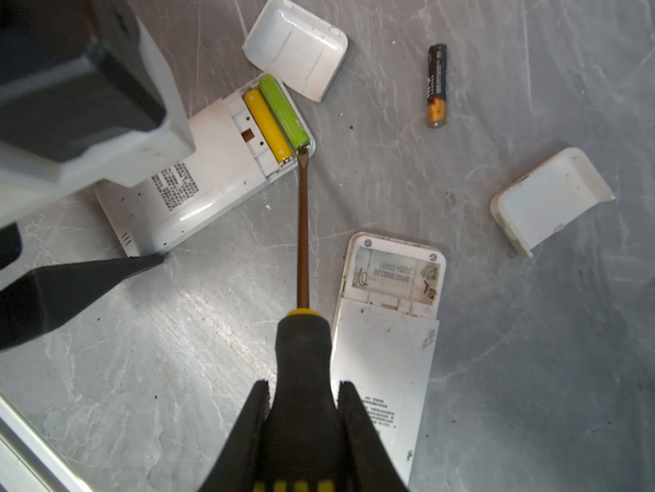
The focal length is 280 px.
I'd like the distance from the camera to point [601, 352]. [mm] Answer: 178
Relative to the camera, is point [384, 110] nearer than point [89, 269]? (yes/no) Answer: No
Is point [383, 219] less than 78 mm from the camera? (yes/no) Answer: No
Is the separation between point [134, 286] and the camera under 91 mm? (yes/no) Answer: No
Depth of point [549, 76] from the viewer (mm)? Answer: 176
